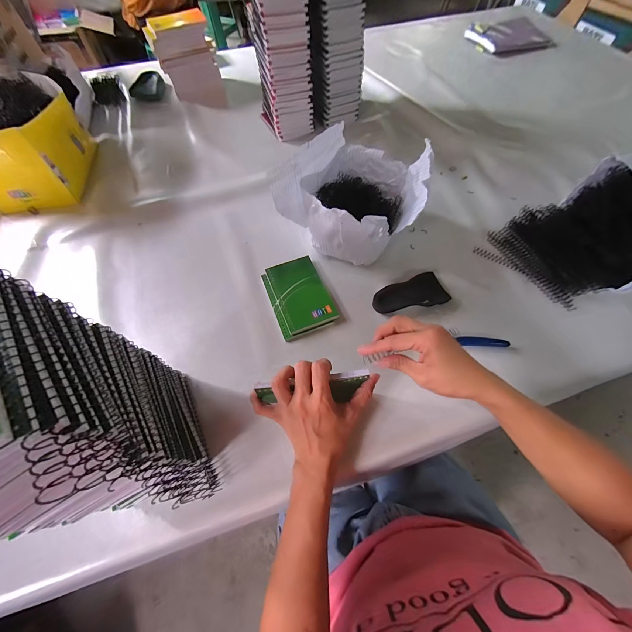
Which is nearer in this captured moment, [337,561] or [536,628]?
[536,628]

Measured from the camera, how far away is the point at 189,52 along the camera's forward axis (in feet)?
2.326

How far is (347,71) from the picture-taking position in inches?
24.50

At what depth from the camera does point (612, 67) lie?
77.4cm

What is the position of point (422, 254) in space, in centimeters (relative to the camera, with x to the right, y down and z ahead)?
(18.8, -10.9, 50.3)

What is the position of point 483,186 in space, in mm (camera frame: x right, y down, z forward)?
(343, -265, 584)

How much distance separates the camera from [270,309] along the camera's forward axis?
0.453m

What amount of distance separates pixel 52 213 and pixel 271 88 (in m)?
0.515

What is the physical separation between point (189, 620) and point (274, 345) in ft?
3.378

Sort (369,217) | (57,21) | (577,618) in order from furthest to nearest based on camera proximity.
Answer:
(57,21)
(369,217)
(577,618)

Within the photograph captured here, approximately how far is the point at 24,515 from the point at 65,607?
1.087 metres

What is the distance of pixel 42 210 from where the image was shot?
57.1cm

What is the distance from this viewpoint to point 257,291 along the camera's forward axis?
0.470 meters

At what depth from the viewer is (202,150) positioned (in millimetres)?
657

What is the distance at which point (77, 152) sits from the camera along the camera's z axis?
578mm

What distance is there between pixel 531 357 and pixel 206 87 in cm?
97.2

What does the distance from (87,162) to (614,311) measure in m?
1.003

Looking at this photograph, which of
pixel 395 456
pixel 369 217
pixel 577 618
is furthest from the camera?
pixel 369 217

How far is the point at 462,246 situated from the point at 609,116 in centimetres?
76.9

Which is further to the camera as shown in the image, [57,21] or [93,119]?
[57,21]

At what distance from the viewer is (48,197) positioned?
1.816ft

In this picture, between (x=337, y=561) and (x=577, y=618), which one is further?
(x=337, y=561)

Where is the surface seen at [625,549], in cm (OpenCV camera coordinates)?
(29.4, 22.2, 27.0)
